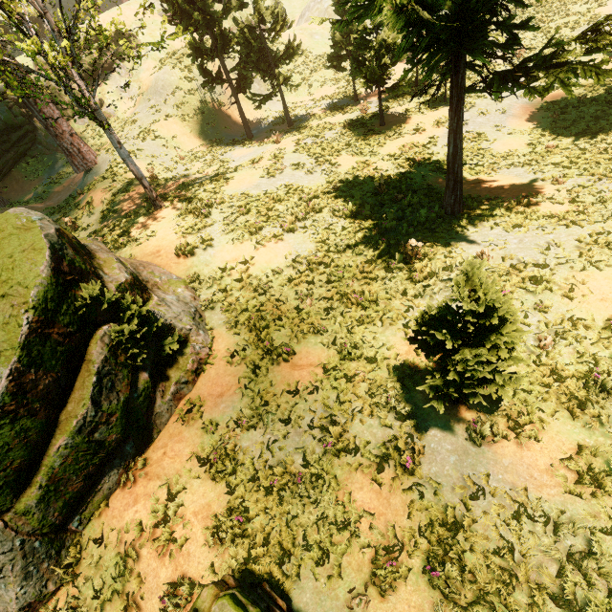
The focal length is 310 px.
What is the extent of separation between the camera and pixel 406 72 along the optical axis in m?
7.45

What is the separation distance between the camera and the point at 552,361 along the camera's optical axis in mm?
6680

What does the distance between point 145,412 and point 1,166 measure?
32.7 metres

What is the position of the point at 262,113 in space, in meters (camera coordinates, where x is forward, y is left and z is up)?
(27.28, 3.88, 17.18)

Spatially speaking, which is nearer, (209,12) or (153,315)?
(153,315)

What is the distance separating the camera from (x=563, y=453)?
551 cm

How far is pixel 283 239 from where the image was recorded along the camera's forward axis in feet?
38.1

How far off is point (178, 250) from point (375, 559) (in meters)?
10.6

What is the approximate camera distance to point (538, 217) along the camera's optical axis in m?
9.77

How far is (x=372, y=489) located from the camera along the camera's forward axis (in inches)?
236

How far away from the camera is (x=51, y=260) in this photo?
605 cm

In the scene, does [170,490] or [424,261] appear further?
[424,261]

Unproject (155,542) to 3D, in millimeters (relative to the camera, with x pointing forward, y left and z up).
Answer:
(6137, 3020, -4746)

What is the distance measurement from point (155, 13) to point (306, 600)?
51.0 metres

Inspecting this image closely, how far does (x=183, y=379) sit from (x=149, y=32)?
1627 inches

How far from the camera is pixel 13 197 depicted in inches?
1072

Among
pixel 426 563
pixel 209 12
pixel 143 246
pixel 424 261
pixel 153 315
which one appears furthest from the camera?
pixel 209 12

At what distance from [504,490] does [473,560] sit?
1.25 metres

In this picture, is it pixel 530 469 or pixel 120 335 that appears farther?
pixel 120 335

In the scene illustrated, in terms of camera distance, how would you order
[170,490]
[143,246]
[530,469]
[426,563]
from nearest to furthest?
[426,563]
[530,469]
[170,490]
[143,246]

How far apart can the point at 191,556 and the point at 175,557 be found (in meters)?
0.32

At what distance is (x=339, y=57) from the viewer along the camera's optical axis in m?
20.4

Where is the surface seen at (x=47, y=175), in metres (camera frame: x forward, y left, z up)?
(27.75, 23.46, 11.84)
